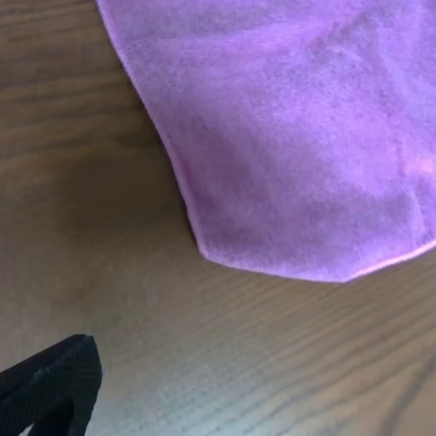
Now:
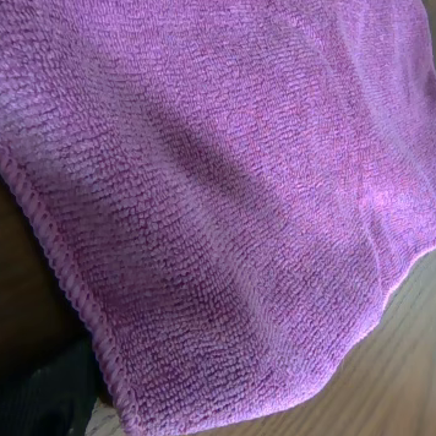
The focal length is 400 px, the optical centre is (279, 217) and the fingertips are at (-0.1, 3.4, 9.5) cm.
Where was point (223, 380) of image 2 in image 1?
[251, 242]
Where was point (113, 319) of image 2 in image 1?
[198, 204]
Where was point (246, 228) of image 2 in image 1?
[291, 174]
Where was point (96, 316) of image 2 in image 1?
[190, 201]
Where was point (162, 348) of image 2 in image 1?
[222, 222]
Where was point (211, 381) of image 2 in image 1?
[245, 241]
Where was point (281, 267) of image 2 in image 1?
[315, 200]
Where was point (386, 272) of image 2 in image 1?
[431, 222]
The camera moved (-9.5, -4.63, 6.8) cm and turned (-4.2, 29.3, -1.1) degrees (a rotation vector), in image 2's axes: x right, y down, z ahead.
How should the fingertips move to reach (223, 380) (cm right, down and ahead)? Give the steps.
Match in image 1: (251, 242)
Lens distortion: small
With the camera's turn undone = (251, 242) rotated by (4.2, -29.3, 1.1) degrees = (16, 211)
Parallax in x = 16 - 223 = -207 px
Pixels from centre = 16 - 279 = -263 px
Depth = (focal length * move right - pixels from centre * move ahead) / parallax = (400 * (-9.5) - (-263) * 6.8) / (-207) = (-3800 - (-1788.4)) / (-207) = -2011.6 / (-207) = 9.7 cm
Right of the camera = (x - centre x) * depth / focal length = (223 - 279) * 9.7 / 400 = -1.4 cm
Down from the camera = (y - centre y) * depth / focal length = (380 - 217) * 9.7 / 400 = 4.0 cm
From the fingertips = (right, down, depth) - fingertips = (-1.4, 4.0, 9.7) - (-0.1, 3.4, 9.5) = (-1.3, 0.6, 0.2) cm
Between the fingers? yes
